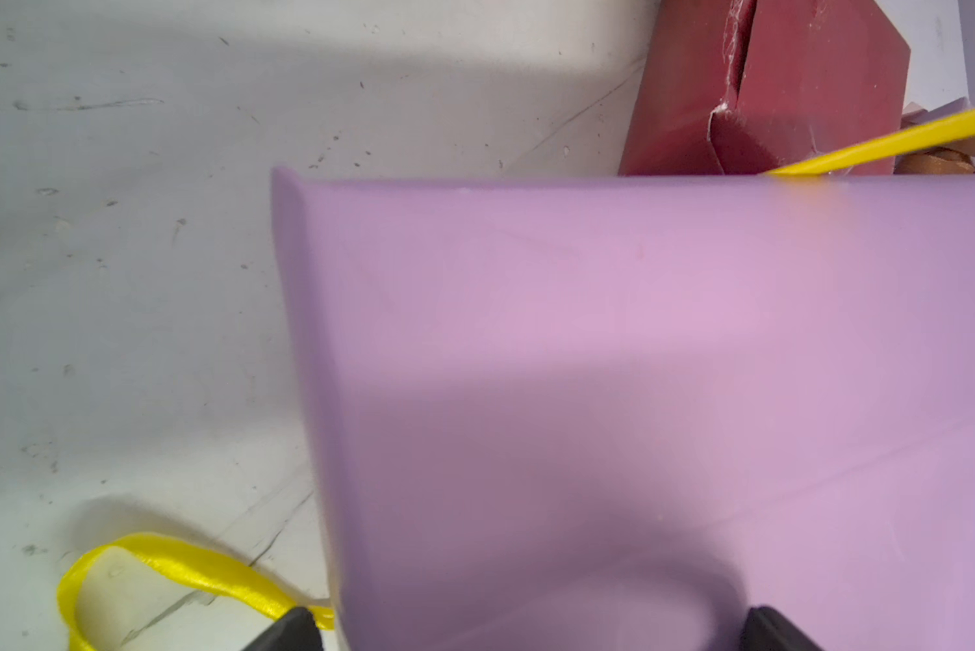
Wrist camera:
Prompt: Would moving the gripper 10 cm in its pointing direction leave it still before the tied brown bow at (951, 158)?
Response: yep

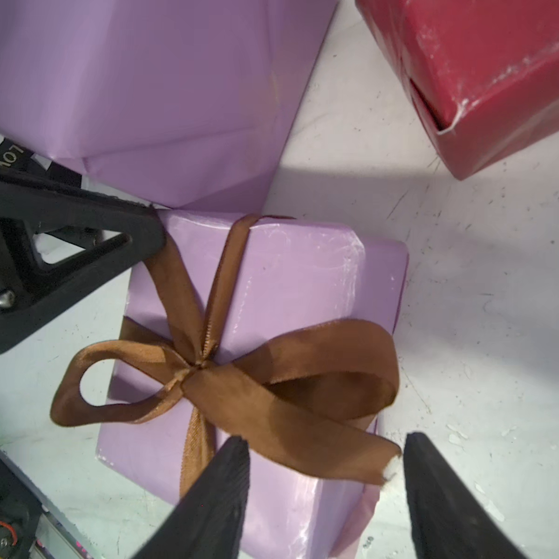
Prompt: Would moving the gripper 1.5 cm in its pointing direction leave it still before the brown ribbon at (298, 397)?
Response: yep

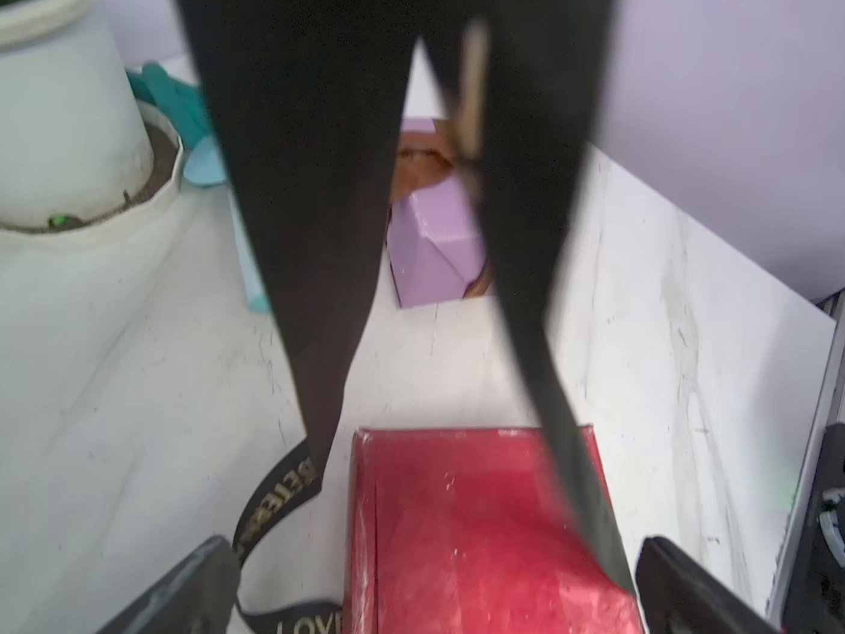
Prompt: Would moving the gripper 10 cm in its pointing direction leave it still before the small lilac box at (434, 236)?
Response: yep

